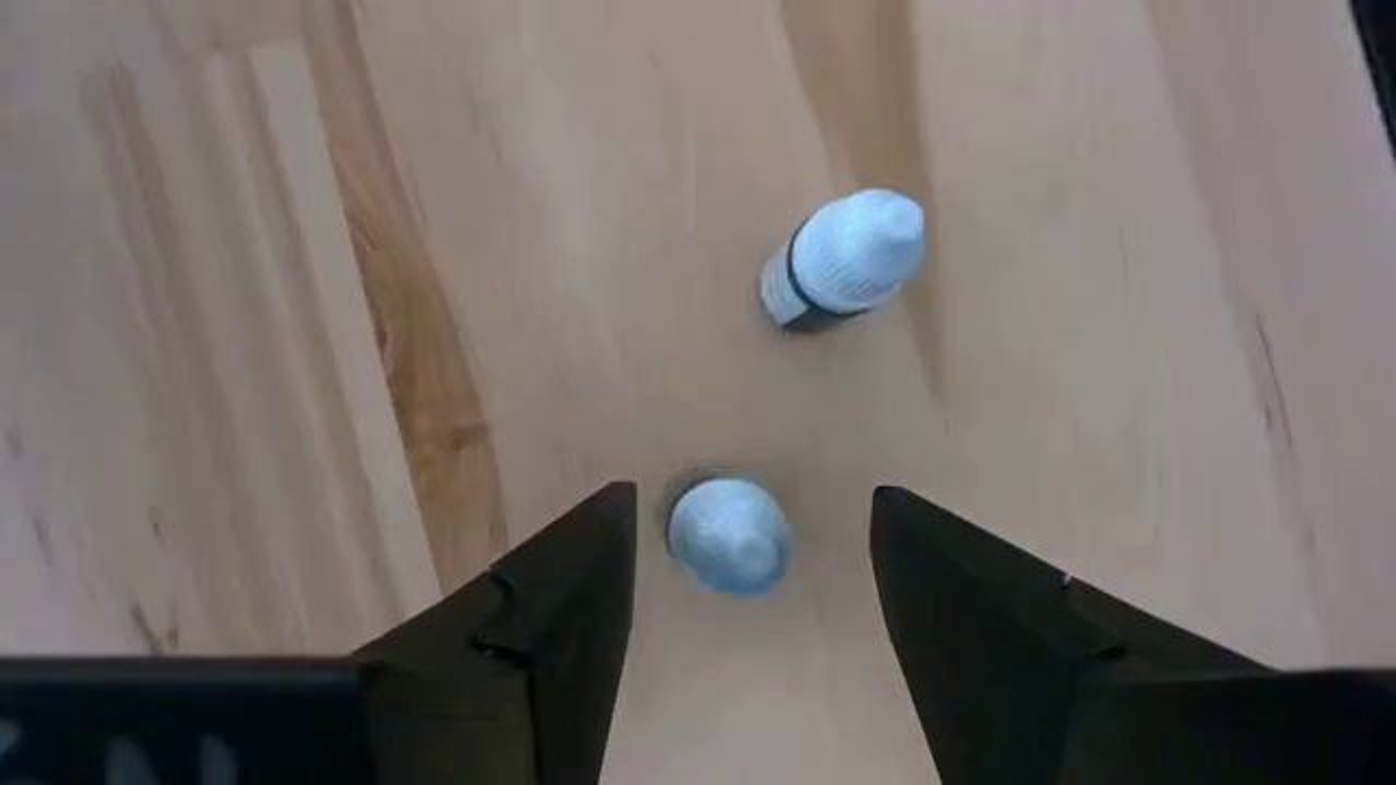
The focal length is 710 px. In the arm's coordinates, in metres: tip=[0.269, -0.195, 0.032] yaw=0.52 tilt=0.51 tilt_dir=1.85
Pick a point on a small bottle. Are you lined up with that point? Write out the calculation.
Small bottle: at (840, 269)
Going straight down, the gripper lands at: (751, 520)
Offset right in the image: about 0.010 m
Offset up in the image: about 0.037 m
Image right, in the arm's axes = (cos(yaw), sin(yaw)) = (cos(0.52), sin(0.52)) = (0.868, 0.497)
Image up, in the arm's axes = (-sin(yaw), cos(yaw)) = (-0.497, 0.868)
Move = offset right * image right + offset up * image up = 0.010 * (0.868, 0.497) + 0.037 * (-0.497, 0.868) = (-0.010, 0.037) m
New position = tip + move = (0.269, -0.195) + (-0.010, 0.037) = (0.259, -0.158) m
Length of the move = sqrt((-0.010)^2 + 0.037^2) = 0.038 m
Lined up (within 0.02 m)? 0.038 >= 0.02, so no
